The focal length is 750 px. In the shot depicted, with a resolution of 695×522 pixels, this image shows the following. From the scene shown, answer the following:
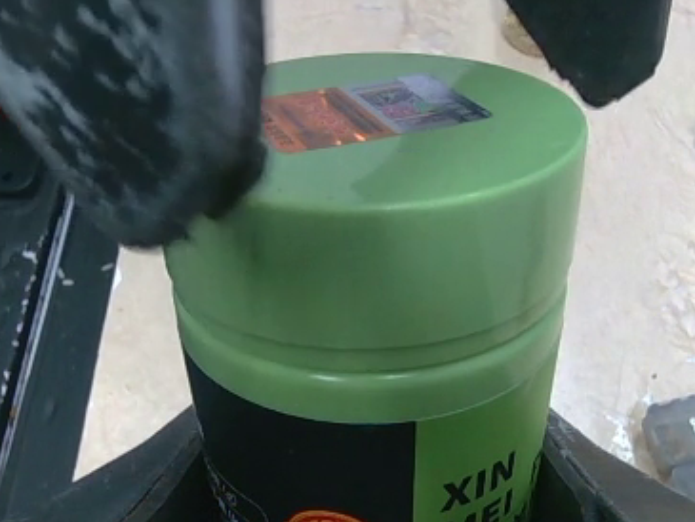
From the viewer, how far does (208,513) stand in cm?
10.8

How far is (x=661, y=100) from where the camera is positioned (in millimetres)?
447

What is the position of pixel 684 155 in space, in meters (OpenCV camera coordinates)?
(0.193, -0.060, 0.423)

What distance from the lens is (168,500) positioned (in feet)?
0.293

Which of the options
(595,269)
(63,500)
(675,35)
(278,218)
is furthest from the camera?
(675,35)

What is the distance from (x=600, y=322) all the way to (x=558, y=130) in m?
0.309

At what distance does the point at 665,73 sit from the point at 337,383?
450 mm

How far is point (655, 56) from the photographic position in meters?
0.103

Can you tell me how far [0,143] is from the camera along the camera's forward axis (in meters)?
0.448

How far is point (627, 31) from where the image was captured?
10.2 cm

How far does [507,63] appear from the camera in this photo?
473 mm

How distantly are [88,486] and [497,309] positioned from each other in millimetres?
55

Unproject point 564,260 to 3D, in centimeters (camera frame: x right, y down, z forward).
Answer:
(2.4, 0.0, 8.1)

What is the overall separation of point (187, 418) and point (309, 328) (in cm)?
5.7

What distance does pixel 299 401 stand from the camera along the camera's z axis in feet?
0.256

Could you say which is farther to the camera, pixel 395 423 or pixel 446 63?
pixel 446 63

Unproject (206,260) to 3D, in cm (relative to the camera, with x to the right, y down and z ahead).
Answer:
(-1.4, 0.0, 7.5)

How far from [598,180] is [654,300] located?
80 millimetres

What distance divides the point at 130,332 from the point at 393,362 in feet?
1.086

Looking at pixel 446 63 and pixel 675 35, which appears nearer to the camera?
pixel 446 63

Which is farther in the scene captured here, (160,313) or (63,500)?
(160,313)

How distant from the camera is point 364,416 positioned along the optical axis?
0.255ft

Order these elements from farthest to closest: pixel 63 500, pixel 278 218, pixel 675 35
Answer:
pixel 675 35 → pixel 63 500 → pixel 278 218
